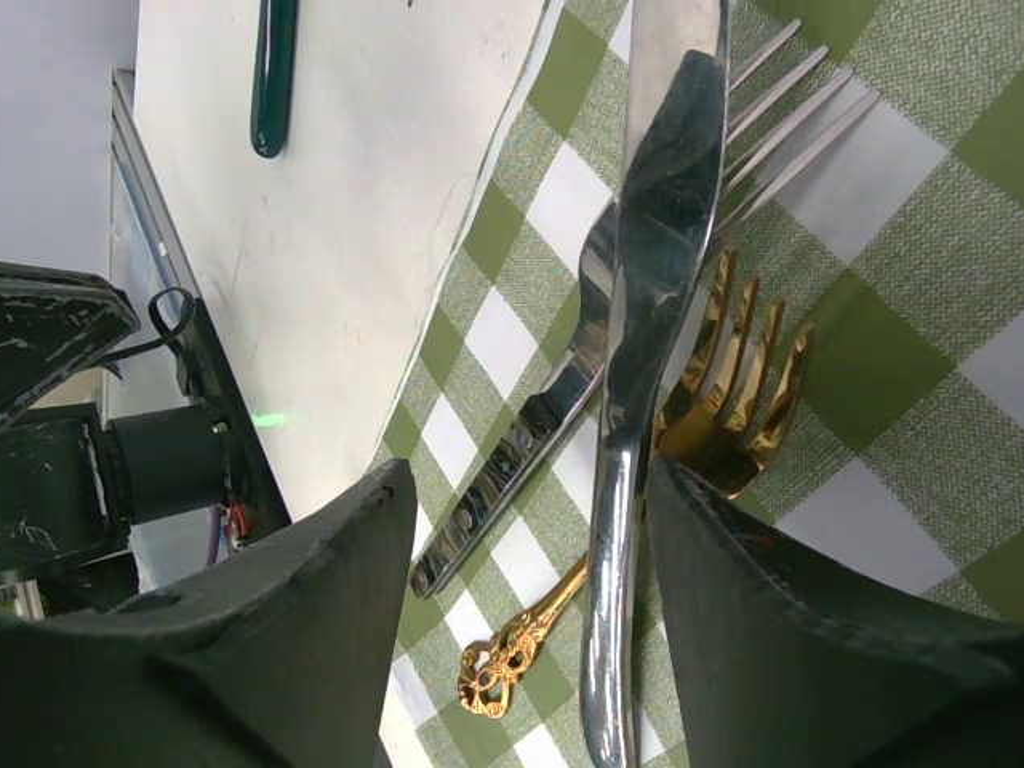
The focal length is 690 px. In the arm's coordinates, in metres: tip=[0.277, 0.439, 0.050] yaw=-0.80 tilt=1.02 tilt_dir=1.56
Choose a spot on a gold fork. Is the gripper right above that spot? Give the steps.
Gold fork: at (706, 436)
Spot straight below the gripper: (586, 456)
Gap right in the image ≈ 0.025 m
Gap up in the image ≈ 0.008 m
Image right, in the arm's axes = (cos(yaw), sin(yaw)) = (cos(-0.80), sin(-0.80)) = (0.697, -0.717)
Image up, in the arm's axes = (-sin(yaw), cos(yaw)) = (0.717, 0.697)
Move = gap right × image right + gap up × image up = 0.025 × (0.697, -0.717) + 0.008 × (0.717, 0.697) = (0.023, -0.012) m
Target = tip + move = (0.277, 0.439) + (0.023, -0.012) = (0.300, 0.427) m
Length of the move = √(0.023² + (-0.012)²) = 0.026 m
Lined up (within 0.02 m)? 0.026 ≥ 0.02, so no
